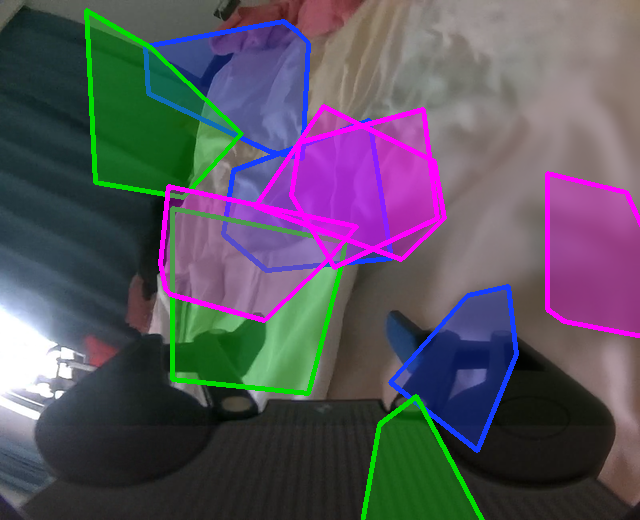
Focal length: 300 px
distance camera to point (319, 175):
31.6 centimetres
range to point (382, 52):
28.3 centimetres
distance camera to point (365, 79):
29.5 centimetres
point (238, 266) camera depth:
35.5 centimetres
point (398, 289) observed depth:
20.0 centimetres
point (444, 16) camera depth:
21.4 centimetres
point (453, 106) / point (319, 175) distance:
16.3 centimetres
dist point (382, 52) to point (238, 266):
31.2 centimetres
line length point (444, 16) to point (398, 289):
27.6 centimetres
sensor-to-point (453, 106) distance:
19.7 centimetres
